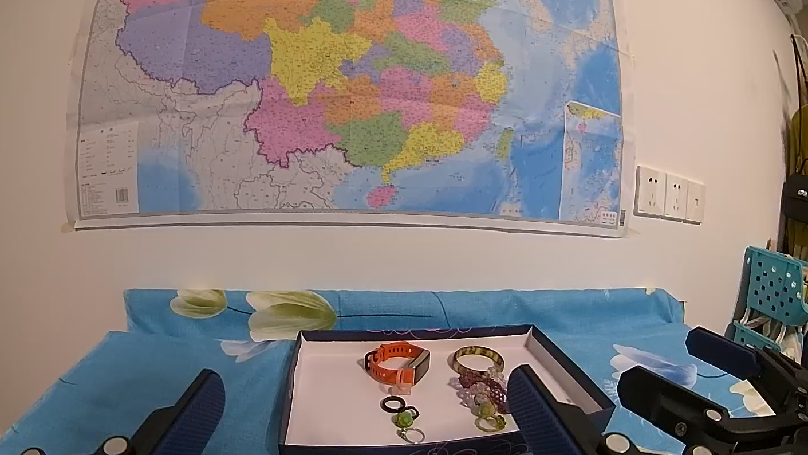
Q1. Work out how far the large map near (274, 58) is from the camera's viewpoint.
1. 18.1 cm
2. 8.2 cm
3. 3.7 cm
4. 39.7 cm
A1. 4

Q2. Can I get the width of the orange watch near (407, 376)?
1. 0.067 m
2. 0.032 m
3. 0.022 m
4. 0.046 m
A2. 1

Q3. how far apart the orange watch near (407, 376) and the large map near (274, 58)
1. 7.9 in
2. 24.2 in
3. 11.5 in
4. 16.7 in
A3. 4

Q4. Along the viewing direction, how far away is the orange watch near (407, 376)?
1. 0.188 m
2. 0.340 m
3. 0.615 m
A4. 2

